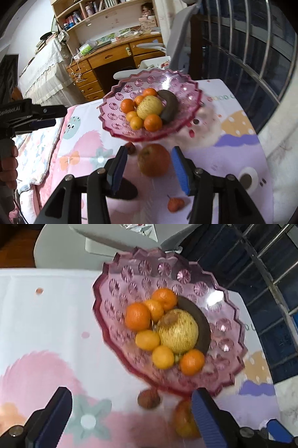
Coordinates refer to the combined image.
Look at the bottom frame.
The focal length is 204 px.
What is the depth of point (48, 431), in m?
0.08
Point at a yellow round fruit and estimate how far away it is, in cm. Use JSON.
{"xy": [178, 331], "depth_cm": 28.6}
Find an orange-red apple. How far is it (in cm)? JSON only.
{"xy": [182, 419], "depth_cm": 25.4}
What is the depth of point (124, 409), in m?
0.28
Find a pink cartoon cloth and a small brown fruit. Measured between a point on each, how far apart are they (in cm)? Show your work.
Pink cartoon cloth: at (15, 379), depth ≈ 24.4 cm
Small brown fruit: at (149, 398), depth ≈ 26.7 cm
Difference in the image plane ≈ 18.4 cm
Depth difference = 26.7 - 24.4 = 2.3 cm
Distance = sqrt(difference in the image plane^2 + depth difference^2) = sqrt(18.4^2 + 2.3^2) = 18.5 cm
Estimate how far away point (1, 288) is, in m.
0.29
